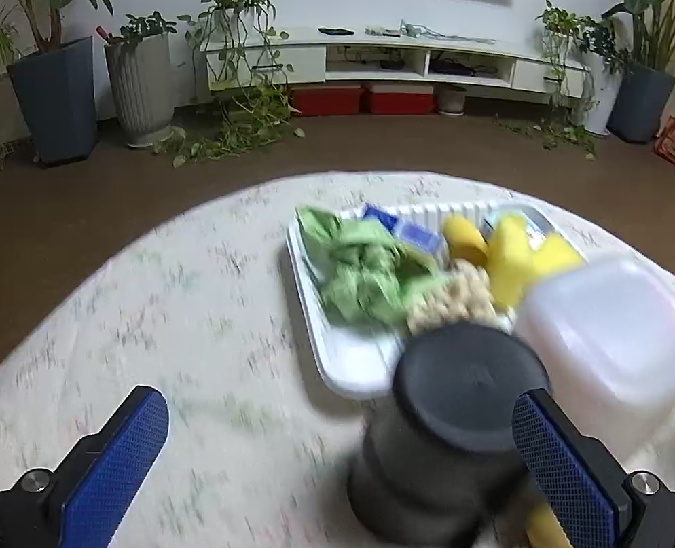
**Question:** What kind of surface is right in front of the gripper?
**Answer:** It is a round table with a pale, flower-patterned covering.

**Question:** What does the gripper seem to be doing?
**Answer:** It seems to be reaching for or handling the dark cylindrical container.

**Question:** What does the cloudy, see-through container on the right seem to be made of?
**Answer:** Translucent plastic

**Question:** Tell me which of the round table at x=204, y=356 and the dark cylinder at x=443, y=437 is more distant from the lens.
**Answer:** Comparing how far the round table at x=204, y=356 and the dark cylinder at x=443, y=437 are from the camera, the farther is the round table.

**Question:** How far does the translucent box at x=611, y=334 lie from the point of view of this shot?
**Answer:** The translucent box at x=611, y=334 lies at roughly 6.4 inches from the camera.

